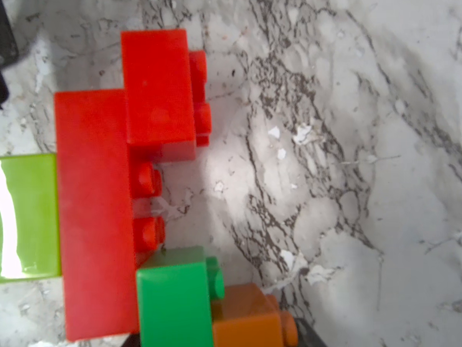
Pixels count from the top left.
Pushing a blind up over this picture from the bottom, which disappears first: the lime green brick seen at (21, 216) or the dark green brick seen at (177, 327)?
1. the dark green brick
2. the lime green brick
1

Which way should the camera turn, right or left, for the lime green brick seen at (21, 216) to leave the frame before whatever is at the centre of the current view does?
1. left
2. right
2

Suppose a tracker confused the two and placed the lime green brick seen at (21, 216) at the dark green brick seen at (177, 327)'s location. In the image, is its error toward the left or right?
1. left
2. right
2

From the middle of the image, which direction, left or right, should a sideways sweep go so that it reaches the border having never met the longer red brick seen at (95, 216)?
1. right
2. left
1

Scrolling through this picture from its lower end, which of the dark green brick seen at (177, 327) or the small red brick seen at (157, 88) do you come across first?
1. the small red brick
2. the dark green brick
2

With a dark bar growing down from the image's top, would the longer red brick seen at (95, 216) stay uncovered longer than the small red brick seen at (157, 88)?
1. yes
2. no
1

